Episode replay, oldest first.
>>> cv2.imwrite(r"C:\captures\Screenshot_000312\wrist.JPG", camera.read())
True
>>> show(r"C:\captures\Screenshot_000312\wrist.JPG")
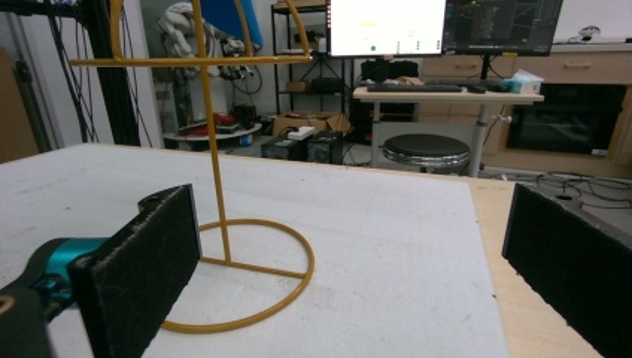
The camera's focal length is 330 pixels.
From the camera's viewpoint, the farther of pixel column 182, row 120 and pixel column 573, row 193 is pixel column 182, row 120.
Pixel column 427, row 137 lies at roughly 1.30 metres from the camera.
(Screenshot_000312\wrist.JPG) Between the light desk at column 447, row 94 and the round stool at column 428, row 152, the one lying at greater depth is the light desk.
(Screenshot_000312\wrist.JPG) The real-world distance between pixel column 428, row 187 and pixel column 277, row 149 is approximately 1.35 metres.
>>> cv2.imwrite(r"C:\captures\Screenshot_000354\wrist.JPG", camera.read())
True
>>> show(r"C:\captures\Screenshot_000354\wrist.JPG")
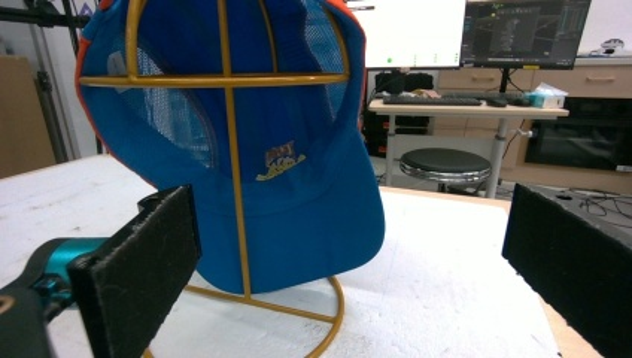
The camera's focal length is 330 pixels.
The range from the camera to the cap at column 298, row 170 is 0.24 metres.
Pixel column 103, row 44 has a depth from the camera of 0.18 metres.
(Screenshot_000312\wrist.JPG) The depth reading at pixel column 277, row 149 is 1.75 metres.
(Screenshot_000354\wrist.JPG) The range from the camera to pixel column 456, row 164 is 1.12 metres.
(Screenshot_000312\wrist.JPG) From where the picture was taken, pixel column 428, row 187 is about 0.46 metres away.
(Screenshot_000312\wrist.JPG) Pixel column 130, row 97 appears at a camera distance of 1.46 metres.
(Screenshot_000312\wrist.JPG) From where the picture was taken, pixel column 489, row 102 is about 1.36 metres away.
